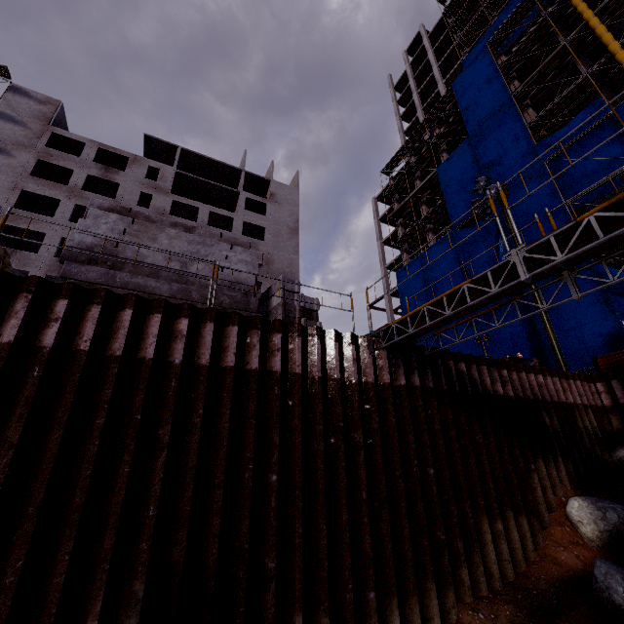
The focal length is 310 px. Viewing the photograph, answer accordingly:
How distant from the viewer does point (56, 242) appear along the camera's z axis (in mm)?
27812

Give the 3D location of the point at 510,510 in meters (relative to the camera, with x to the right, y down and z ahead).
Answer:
(5.14, 5.14, 8.08)

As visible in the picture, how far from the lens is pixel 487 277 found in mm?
5777

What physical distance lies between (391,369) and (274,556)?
4.88 meters

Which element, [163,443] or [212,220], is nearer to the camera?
[163,443]

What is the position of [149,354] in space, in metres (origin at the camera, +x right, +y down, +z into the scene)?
(-2.98, 0.78, 5.72)

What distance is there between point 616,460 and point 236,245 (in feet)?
47.3

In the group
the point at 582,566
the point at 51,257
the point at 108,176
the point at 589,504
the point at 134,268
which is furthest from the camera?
the point at 108,176

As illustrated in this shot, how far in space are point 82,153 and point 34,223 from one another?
9.80 m

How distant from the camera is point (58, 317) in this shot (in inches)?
209

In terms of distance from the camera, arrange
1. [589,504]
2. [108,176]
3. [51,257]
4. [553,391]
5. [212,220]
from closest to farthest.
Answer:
1. [589,504]
2. [553,391]
3. [51,257]
4. [108,176]
5. [212,220]

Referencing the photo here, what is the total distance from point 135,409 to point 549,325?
16.8 meters

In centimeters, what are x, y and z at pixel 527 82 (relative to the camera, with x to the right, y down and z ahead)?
(1729, -1839, 2498)

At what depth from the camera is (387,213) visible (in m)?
42.8

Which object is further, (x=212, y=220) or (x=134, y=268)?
(x=212, y=220)

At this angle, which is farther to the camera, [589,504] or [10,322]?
[589,504]

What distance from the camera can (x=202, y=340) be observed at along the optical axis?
632 centimetres

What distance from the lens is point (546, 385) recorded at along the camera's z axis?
11.3m

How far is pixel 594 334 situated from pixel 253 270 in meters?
20.3

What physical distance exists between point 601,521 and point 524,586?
2811 mm

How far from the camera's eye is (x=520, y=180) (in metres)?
23.6

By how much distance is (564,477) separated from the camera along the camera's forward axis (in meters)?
9.59

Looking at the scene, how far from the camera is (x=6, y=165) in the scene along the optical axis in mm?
28500
